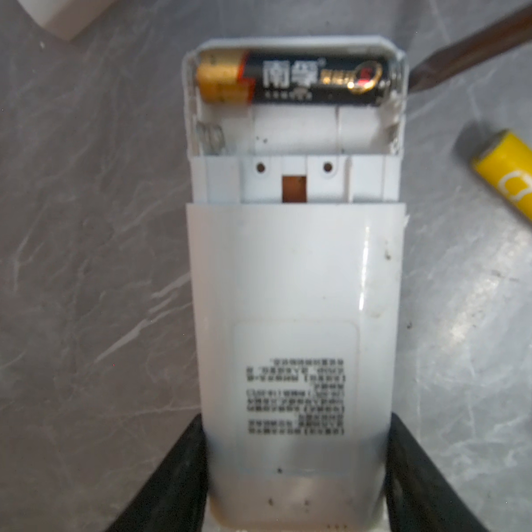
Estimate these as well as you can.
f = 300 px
For moving the yellow battery @ (509, 165) to the black-and-gold battery @ (237, 76), state the direction in the image: up or down.
Answer:
up
On the image's horizontal axis, does the yellow battery @ (509, 165) fall left or right of the black-and-gold battery @ (237, 76)?
Answer:
right
